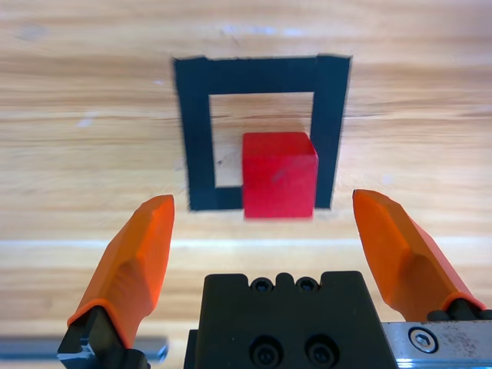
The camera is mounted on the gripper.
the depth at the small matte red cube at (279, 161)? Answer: Around 15.7 centimeters.
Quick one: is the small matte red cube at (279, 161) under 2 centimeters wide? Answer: no
